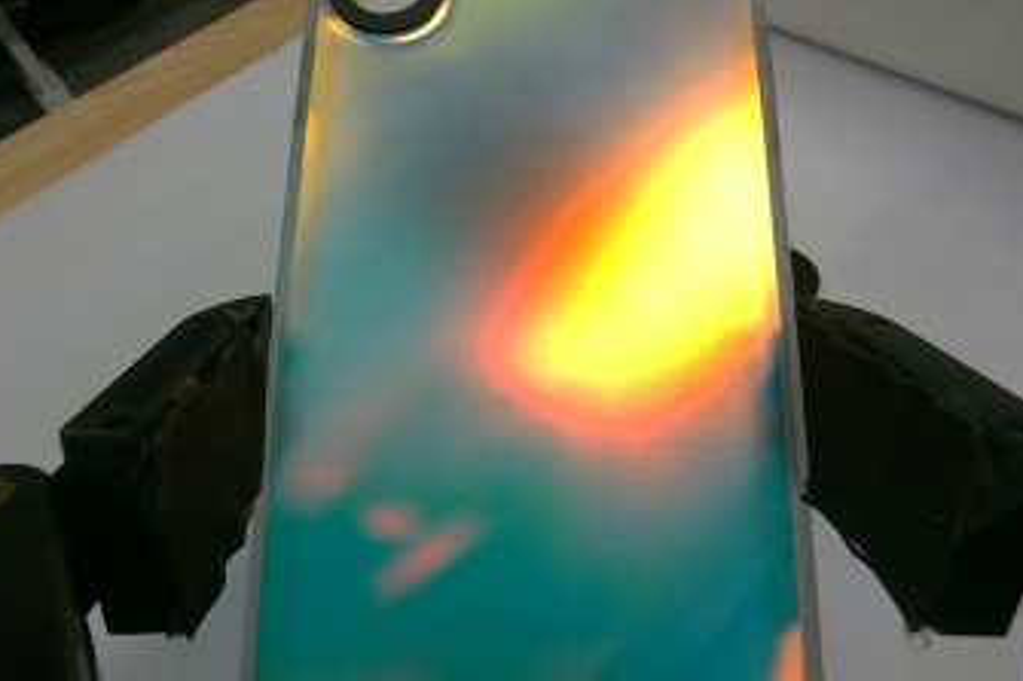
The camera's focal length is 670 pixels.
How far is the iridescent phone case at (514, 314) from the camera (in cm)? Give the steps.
Real size: about 6.4 cm
Edge pixels: (279, 314), (789, 314)
Apparent size = 789 - 279 = 510 px
Depth = focal length * real size / apparent size = 670 * 6.4 / 510 = 8.4 cm
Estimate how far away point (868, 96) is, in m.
0.287
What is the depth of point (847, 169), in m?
0.265
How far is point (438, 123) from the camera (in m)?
0.089
